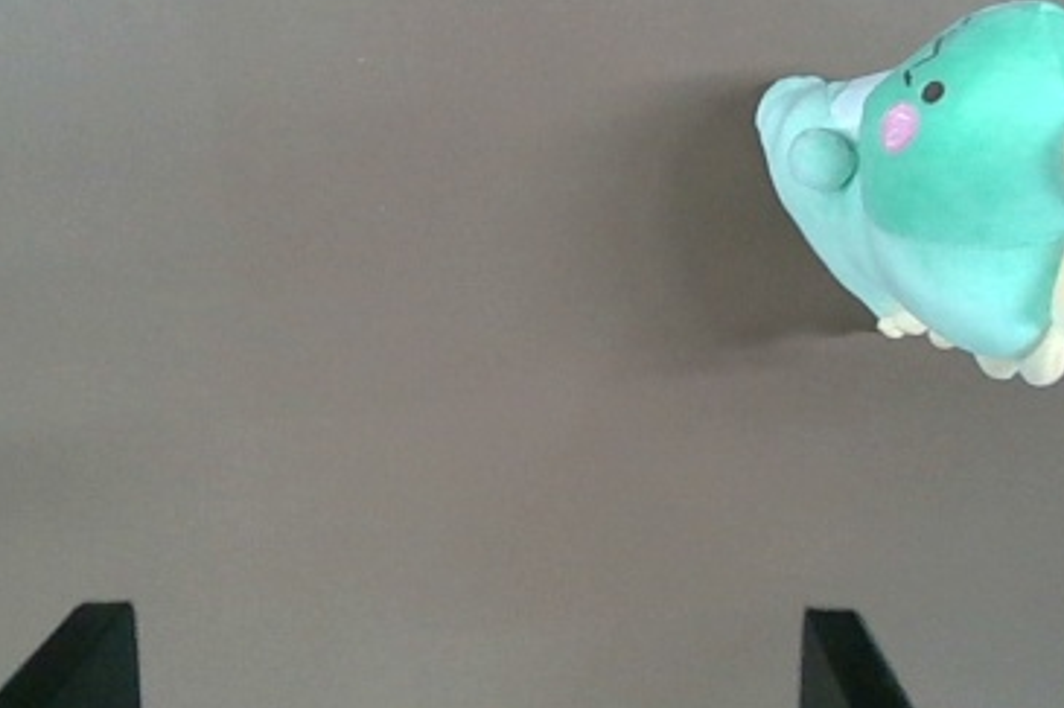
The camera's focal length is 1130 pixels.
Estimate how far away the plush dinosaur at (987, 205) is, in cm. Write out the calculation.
Physical size ≈ 12.6 cm
Endpoints: (930, 40), (1049, 382)
Size in the image = √((1049 − 930)² + (382 − 40)²) = 362 px
Distance = focal length × physical size ÷ size in the image = 1130 × 12.6 ÷ 362 = 39.3 cm
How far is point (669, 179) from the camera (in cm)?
54.0
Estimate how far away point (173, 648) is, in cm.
57.3
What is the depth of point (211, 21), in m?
0.51
